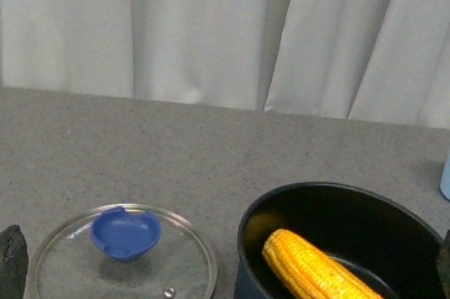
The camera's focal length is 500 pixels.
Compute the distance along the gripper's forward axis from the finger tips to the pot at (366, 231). About 0.272 meters.
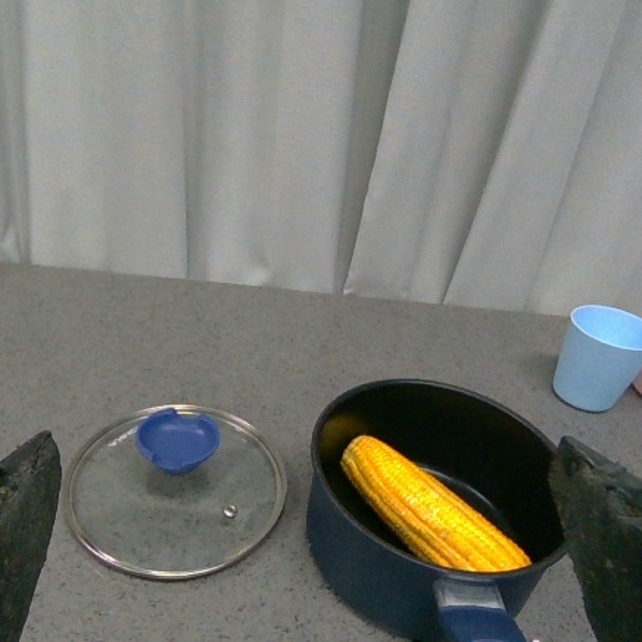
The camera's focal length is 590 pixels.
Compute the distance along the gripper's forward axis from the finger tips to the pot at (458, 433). About 0.276 meters.
